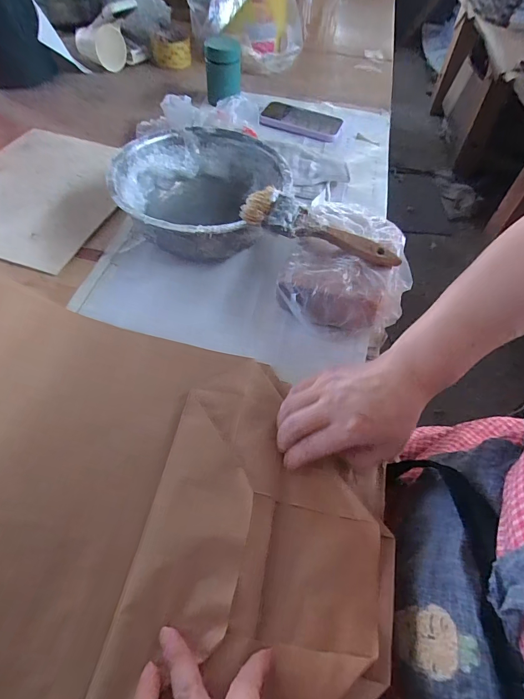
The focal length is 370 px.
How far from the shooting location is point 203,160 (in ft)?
1.76

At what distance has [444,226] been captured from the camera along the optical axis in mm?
1631

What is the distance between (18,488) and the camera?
0.961 ft

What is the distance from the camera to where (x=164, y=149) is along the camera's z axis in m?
0.51

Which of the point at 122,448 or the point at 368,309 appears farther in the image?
the point at 368,309

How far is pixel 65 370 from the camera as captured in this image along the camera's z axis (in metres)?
0.36

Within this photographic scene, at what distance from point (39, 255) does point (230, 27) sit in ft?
2.22

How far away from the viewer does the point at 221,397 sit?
35.4cm

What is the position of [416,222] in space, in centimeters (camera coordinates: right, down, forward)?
(71.3, -58.9, 169.6)

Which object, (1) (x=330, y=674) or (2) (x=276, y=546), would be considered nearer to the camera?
(1) (x=330, y=674)

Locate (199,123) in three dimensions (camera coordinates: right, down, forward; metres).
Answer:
(-0.099, -0.360, 0.585)

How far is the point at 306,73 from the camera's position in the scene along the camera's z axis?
0.85 m

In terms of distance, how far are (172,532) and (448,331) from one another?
29.2cm

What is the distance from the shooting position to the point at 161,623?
256mm

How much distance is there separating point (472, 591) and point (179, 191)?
55.9cm

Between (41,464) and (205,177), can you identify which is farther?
(205,177)

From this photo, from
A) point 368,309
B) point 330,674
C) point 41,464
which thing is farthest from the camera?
point 368,309

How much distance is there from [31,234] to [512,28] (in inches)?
84.73

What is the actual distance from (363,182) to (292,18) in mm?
499

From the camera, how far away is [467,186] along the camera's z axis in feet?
5.58

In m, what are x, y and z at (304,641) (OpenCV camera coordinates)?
(0.030, 0.205, 0.259)

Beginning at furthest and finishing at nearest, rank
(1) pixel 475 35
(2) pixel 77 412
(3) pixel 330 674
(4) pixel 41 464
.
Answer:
(1) pixel 475 35 > (2) pixel 77 412 > (4) pixel 41 464 > (3) pixel 330 674

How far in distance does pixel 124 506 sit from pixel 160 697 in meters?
0.12
